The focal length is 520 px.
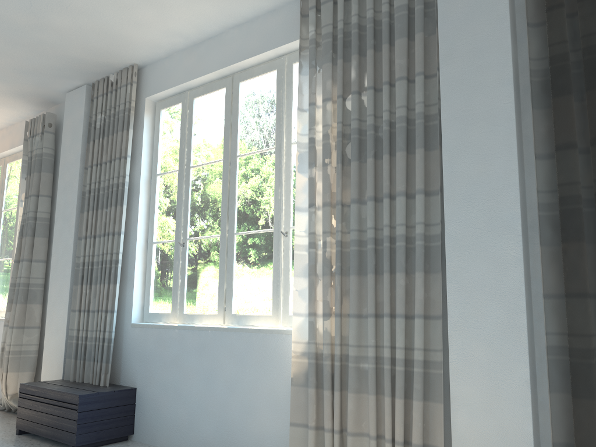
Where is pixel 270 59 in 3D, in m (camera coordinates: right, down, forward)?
(-0.21, -1.29, 3.90)

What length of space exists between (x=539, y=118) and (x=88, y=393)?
11.6 ft

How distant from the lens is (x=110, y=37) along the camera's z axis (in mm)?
4227

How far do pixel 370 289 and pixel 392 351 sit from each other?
1.16 feet

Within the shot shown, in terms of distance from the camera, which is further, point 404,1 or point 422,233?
point 404,1

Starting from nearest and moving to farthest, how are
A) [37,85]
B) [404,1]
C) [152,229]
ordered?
[404,1]
[152,229]
[37,85]

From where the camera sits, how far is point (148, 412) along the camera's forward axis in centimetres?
406

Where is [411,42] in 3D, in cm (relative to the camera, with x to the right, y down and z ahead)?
(67, -110, 303)

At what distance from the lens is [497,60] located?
2614 mm

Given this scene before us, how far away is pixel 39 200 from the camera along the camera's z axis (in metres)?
5.24

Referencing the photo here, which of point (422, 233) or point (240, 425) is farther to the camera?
point (240, 425)

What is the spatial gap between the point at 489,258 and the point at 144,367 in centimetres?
289

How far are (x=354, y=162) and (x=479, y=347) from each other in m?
1.26

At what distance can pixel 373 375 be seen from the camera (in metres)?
2.80

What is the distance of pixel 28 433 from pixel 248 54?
11.8 ft

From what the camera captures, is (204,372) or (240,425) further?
(204,372)

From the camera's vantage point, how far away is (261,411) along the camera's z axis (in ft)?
11.1

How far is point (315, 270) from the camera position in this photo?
10.3ft

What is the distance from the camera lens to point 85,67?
4.75 metres

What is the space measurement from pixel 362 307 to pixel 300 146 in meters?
1.14

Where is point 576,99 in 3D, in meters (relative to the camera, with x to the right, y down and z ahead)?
(1.33, -0.62, 2.46)

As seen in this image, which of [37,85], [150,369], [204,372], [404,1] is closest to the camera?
[404,1]

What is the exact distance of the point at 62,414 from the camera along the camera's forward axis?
3.89 m
